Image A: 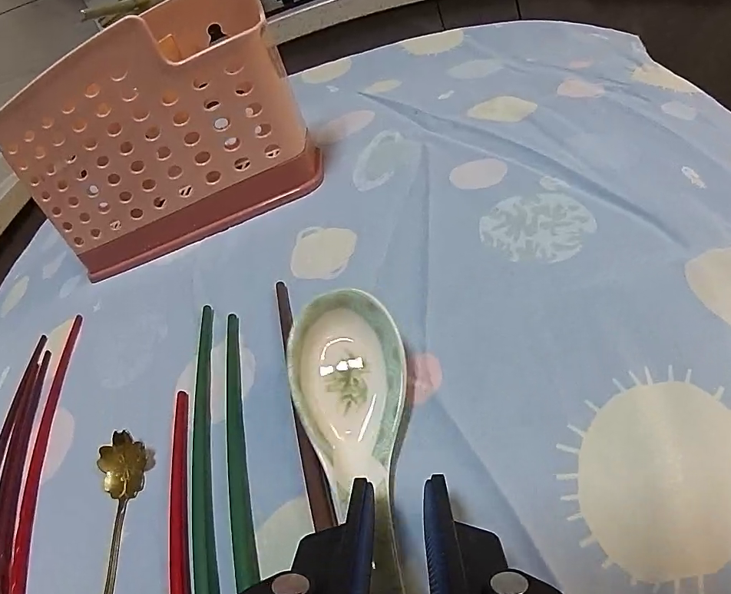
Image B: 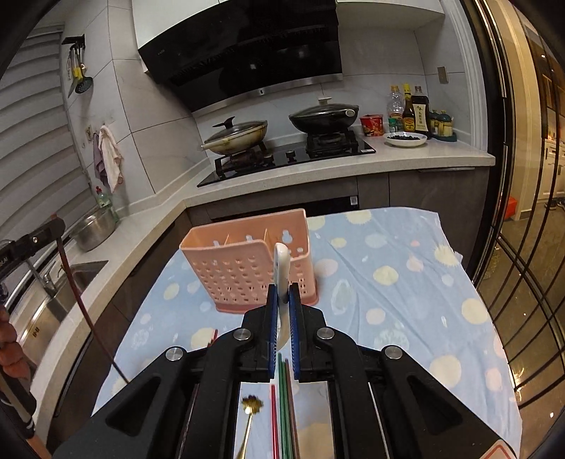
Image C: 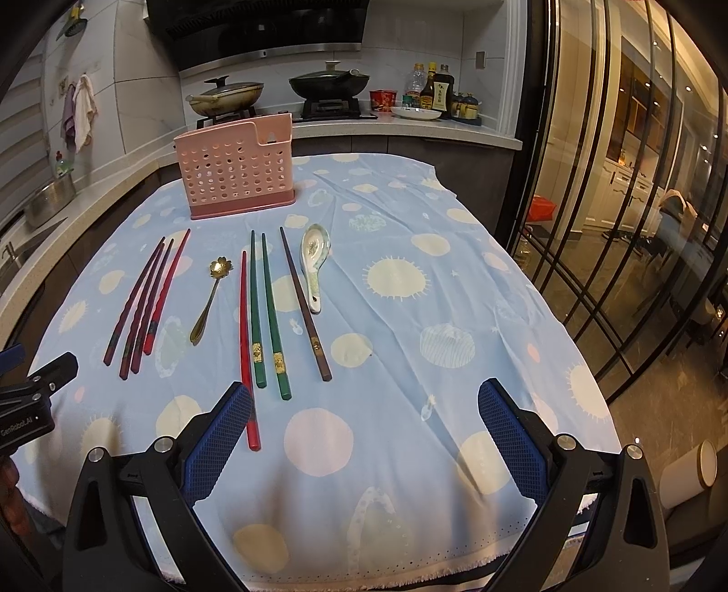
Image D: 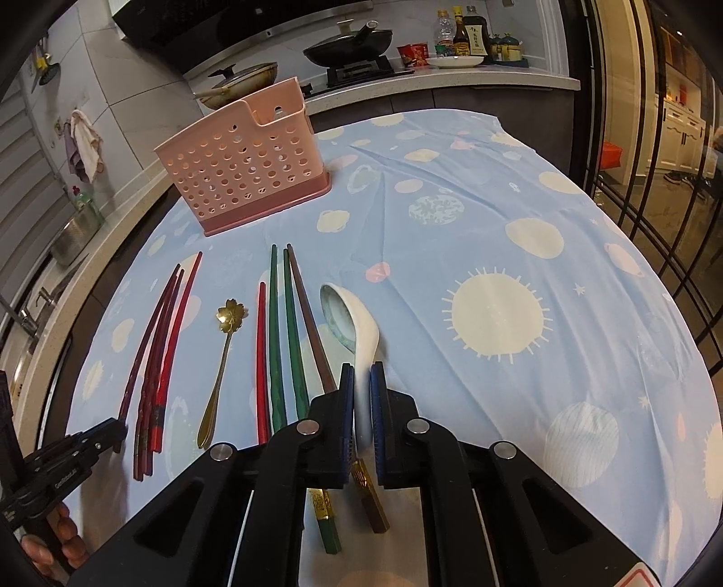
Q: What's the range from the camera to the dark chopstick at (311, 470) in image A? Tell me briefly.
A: Depth: 14.5 centimeters.
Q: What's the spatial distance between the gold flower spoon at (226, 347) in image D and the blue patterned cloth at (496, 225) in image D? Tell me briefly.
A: About 23.7 centimeters, straight-line.
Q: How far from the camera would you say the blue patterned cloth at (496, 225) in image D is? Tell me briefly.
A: About 20.8 centimeters.
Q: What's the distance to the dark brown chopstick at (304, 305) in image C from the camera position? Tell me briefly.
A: About 25.7 centimeters.
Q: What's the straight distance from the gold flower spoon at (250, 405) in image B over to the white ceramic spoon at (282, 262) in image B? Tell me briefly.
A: Around 23.4 centimeters.
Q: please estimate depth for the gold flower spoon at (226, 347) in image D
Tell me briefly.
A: 19.5 centimeters.
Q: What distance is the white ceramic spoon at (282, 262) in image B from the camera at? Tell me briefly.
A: About 9.9 centimeters from the camera.
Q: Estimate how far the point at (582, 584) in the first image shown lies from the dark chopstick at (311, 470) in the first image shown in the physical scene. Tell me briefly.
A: roughly 8.9 centimeters
